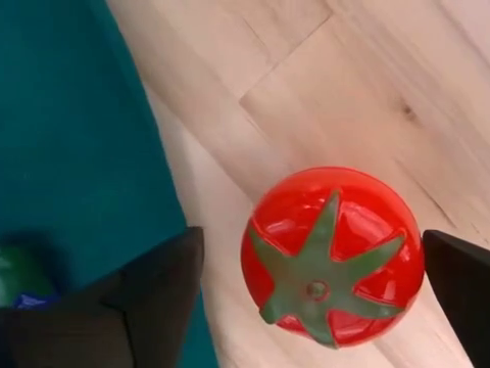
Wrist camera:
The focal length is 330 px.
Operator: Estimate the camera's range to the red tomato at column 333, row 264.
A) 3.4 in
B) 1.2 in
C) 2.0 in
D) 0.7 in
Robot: A)
